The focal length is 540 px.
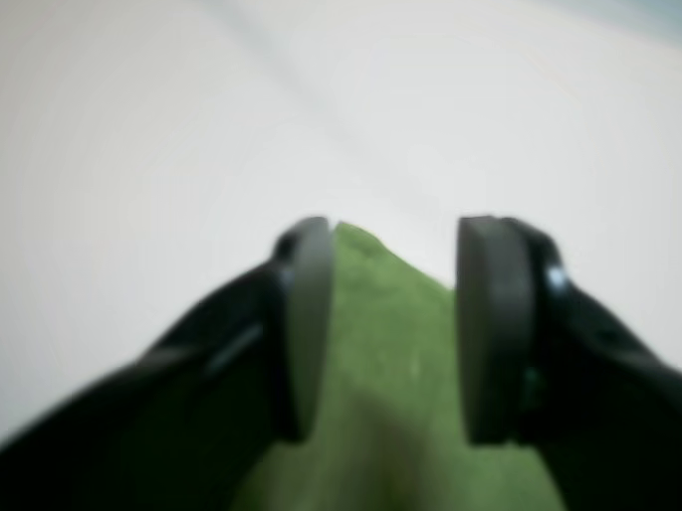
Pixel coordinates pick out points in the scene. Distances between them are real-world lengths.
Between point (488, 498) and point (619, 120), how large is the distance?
20.5 centimetres

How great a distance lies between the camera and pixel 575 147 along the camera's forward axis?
10.13 inches

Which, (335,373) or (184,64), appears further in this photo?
(184,64)

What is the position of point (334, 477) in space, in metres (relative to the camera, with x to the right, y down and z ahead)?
(-0.002, 0.072, 0.172)

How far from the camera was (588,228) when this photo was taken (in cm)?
23.1

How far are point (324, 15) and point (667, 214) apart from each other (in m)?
0.20

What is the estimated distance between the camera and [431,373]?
19.2cm

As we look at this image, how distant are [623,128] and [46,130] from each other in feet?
0.88

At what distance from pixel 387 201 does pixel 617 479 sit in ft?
0.57

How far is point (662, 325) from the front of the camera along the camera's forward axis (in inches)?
8.13

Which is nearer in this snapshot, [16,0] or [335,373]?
[335,373]

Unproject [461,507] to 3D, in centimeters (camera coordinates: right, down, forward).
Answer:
(3.9, 8.2, 16.8)

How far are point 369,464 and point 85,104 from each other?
19.8 cm

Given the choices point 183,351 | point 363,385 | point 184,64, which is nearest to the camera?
point 183,351

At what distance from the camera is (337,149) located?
0.25 meters

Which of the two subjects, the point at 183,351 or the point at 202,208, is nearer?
the point at 183,351

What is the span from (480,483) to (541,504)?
21mm

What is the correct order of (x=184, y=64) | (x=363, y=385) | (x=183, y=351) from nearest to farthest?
(x=183, y=351), (x=363, y=385), (x=184, y=64)

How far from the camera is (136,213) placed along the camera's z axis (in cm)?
22.5

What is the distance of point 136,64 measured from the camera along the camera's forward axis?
10.60 inches

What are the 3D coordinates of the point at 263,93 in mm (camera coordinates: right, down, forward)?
(-35, -75, 264)

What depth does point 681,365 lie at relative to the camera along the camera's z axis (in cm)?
19.7

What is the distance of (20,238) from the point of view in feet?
0.71
